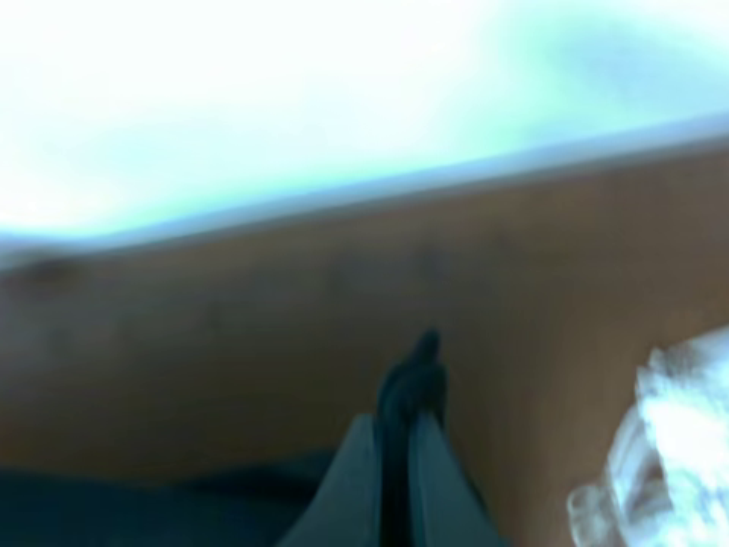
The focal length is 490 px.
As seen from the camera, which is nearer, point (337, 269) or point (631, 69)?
point (631, 69)

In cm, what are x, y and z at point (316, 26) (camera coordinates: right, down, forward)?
(-3.3, -17.5, 34.9)

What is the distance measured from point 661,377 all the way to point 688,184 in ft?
0.609

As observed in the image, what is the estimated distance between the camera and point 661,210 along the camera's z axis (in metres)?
0.426

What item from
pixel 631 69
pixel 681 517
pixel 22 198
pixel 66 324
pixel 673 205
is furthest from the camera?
pixel 66 324

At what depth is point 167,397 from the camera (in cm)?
49.6

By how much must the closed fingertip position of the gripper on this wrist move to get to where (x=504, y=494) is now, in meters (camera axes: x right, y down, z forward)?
(0.103, 0.136, 0.279)

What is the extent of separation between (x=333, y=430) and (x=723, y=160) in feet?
1.411

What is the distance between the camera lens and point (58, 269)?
61.2cm

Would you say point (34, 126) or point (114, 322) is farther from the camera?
point (114, 322)

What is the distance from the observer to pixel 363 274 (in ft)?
1.606

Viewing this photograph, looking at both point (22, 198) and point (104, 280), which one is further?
point (104, 280)

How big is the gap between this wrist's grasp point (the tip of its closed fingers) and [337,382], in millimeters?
364

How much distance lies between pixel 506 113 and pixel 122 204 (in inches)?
15.94

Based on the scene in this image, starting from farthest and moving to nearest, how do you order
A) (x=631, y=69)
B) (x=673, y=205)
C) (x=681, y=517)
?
(x=673, y=205), (x=631, y=69), (x=681, y=517)

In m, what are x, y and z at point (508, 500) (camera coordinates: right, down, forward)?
(0.111, 0.174, 0.371)

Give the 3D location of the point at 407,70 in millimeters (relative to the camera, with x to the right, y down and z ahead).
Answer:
(35, -161, 387)

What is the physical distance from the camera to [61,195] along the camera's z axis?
1.702ft

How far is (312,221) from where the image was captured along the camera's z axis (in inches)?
21.03

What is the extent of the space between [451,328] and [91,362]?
1.257 ft

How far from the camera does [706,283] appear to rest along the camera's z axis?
39.0 centimetres

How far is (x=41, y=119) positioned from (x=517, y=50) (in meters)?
0.391

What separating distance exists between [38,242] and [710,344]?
70.1cm

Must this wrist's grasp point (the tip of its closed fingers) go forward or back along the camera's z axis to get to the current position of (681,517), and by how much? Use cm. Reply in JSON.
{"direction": "forward", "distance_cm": 22.6}

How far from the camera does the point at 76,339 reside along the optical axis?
0.559 m

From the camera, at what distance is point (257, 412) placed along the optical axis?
462mm

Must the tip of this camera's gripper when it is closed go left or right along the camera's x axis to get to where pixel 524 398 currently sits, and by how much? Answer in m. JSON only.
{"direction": "right", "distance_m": 0.126}
